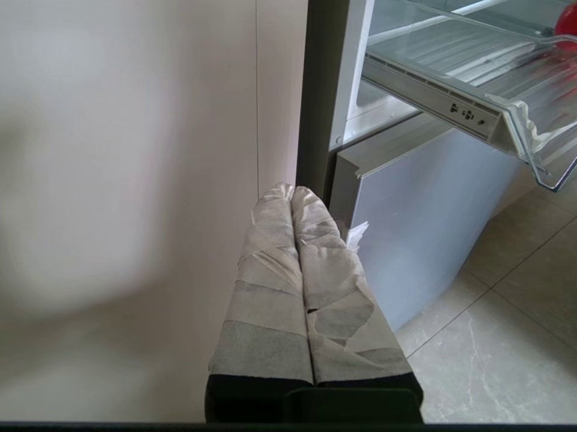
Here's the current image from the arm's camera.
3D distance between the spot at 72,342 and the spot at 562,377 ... 1340 mm.
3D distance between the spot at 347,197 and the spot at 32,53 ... 412 mm.
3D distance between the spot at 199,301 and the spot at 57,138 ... 357 mm.
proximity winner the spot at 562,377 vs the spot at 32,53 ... The spot at 32,53.
